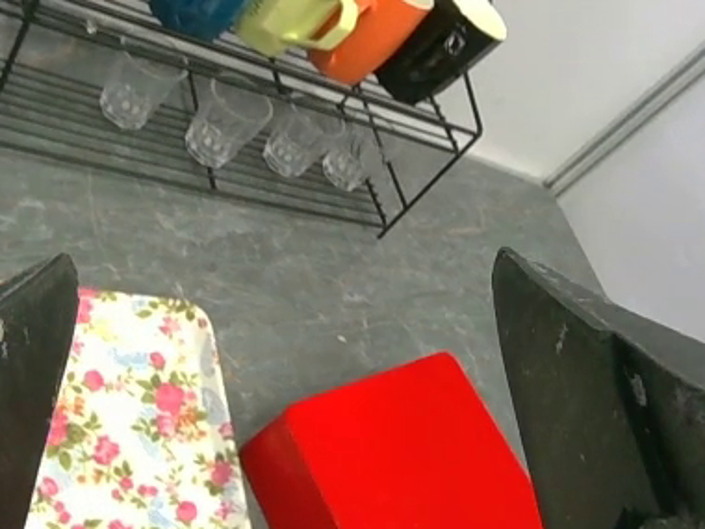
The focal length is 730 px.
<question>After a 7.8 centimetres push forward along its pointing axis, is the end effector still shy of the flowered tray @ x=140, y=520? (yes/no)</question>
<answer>No.</answer>
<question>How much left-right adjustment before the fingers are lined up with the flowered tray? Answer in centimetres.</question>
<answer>Left by 9.4 centimetres.</answer>
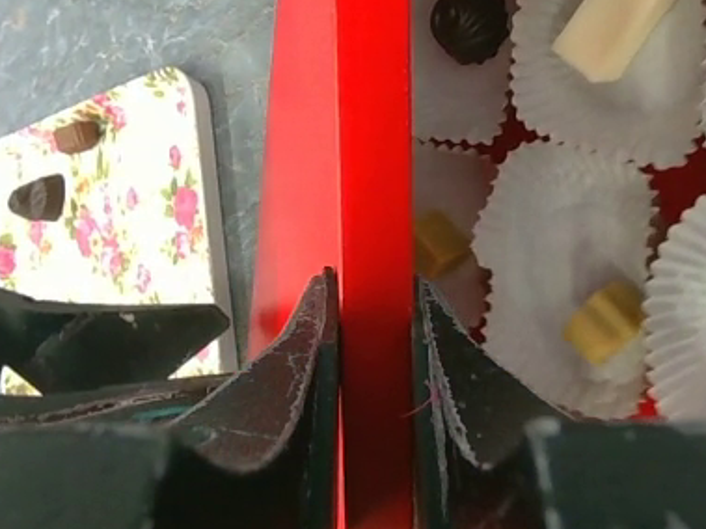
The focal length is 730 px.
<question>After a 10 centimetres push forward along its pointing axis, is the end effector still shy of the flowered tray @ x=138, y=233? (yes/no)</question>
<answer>Yes.</answer>
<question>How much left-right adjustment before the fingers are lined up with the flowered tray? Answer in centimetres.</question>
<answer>Left by 15.1 centimetres.</answer>
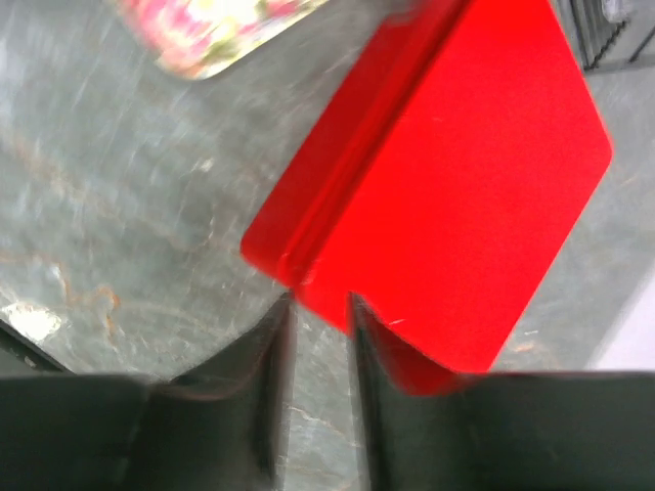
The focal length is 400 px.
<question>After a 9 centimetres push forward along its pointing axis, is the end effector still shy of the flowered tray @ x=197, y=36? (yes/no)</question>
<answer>Yes.</answer>
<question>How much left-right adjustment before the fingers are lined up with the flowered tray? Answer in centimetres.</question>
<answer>Left by 6.5 centimetres.</answer>
